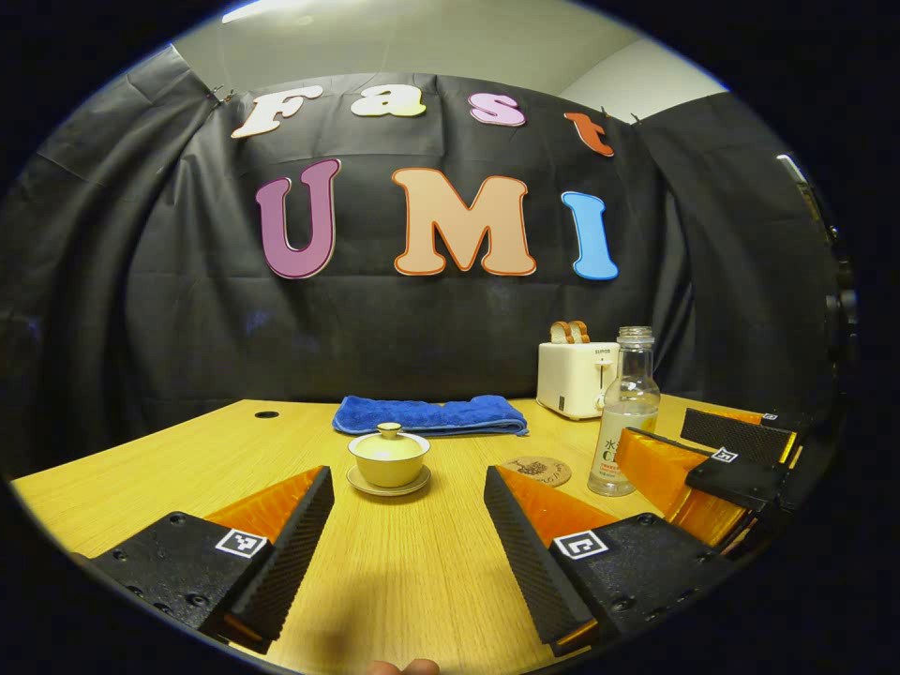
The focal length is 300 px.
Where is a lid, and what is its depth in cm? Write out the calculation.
Pixel: (388, 443)
Opposite edges: (357, 441), (420, 441)
Size in pixels = 420 - 357 = 63 px
True size ≈ 6.7 cm
Depth = focal length * true size / size in pixels = 300 * 6.7 / 63 = 31.9 cm
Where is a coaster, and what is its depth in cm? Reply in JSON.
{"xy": [543, 470], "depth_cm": 32.4}
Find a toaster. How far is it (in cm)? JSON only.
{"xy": [576, 367], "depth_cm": 50.2}
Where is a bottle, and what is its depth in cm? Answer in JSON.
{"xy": [630, 401], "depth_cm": 23.4}
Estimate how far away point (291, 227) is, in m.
0.646
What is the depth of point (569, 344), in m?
0.541
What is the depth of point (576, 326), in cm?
57.5
